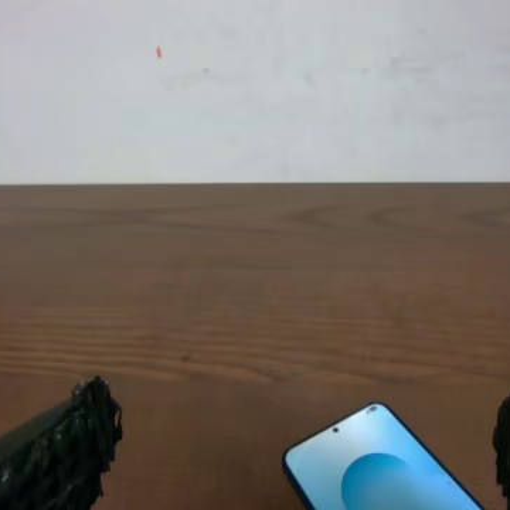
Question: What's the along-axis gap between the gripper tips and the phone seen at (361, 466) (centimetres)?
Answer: 10.5 cm

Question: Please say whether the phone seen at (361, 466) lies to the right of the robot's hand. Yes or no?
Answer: yes

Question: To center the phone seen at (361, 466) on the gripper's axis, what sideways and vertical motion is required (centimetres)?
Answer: 3.1 cm to the right, 14.4 cm down

